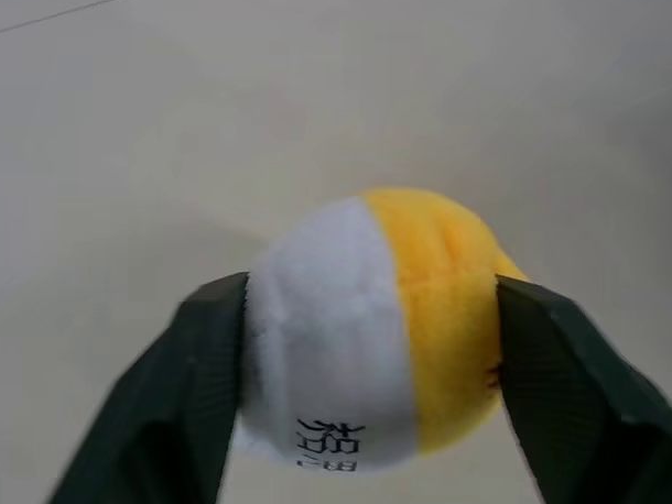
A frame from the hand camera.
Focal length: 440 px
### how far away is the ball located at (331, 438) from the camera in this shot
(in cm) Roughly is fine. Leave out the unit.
8

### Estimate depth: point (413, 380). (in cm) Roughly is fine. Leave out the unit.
8

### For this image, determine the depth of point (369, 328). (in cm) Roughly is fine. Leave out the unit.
8

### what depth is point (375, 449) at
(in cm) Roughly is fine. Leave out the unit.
9

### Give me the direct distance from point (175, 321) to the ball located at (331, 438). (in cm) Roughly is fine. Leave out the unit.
4

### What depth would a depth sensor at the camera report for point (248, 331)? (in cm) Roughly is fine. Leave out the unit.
8

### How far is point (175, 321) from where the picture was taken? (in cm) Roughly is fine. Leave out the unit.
7

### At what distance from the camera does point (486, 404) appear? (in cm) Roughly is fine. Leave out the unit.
9

